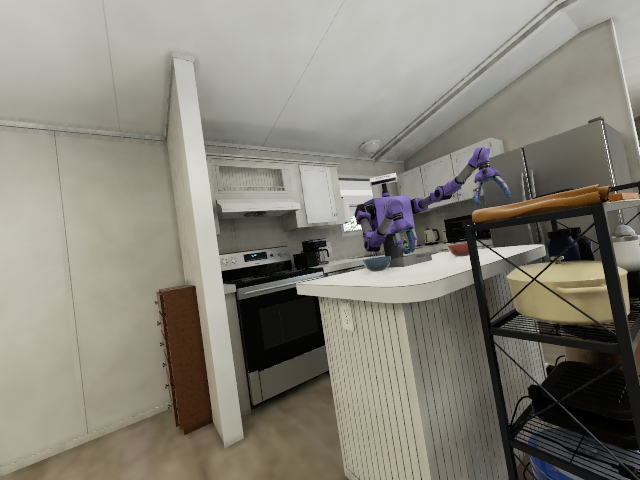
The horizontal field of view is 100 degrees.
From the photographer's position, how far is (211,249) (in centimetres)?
166.0

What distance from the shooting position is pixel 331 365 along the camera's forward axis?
4.143ft

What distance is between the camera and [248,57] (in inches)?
72.57

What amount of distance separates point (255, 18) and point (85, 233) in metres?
1.897

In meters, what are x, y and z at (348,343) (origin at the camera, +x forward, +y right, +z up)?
(1.142, 0.122, -0.442)

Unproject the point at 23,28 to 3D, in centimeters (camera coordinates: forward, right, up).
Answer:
(136.7, -151.5, 108.1)

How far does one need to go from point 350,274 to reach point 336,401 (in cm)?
59.8

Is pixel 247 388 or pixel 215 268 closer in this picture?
pixel 215 268

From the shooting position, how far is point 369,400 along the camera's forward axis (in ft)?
3.496

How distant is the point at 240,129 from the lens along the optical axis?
250.8 cm

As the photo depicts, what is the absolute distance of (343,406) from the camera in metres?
1.217

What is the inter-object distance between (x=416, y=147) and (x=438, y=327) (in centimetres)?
343.9

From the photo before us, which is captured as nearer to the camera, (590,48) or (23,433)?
(23,433)

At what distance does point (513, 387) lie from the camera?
1.231 metres

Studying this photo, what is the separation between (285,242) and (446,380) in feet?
7.025

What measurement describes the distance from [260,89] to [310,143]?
3.219ft

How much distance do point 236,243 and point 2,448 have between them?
1934mm

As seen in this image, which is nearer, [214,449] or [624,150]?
[214,449]

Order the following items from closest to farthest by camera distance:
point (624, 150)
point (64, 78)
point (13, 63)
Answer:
point (13, 63) → point (64, 78) → point (624, 150)

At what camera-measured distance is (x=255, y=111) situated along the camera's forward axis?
2.341 m

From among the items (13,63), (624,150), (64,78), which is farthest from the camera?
(624,150)

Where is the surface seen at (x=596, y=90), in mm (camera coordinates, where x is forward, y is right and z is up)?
(2425, 2507, 1356)

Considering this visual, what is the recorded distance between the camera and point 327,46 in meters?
1.924
